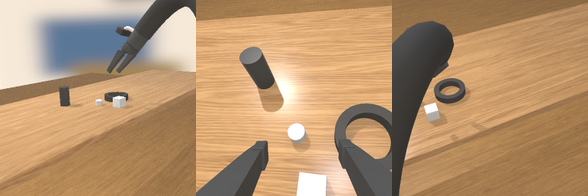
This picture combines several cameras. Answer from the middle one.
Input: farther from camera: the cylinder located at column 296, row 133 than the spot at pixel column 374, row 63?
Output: No
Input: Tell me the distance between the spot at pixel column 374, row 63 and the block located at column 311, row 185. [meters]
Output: About 0.279 meters
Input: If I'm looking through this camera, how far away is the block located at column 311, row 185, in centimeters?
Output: About 22.1 centimeters
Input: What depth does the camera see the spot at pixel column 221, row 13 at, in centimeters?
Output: About 198.7 centimeters
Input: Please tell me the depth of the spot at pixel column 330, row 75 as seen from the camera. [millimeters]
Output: About 354 millimeters
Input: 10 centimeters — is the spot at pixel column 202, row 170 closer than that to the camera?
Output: No
